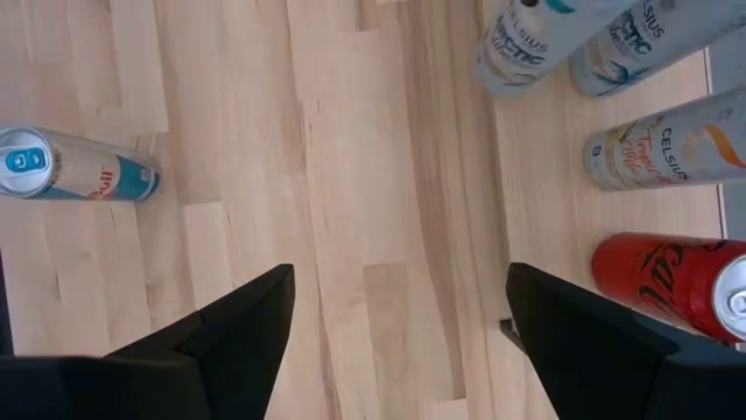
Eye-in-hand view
In pixel coordinates with the origin at the top-left and y increasing downward, which has the smaller y value: the pale can at (680, 147) or the red can at (674, 275)? The pale can
Scanning sideways across the image, starting from which edge, left or right, would the pale can at (680, 147) turn up later? Left
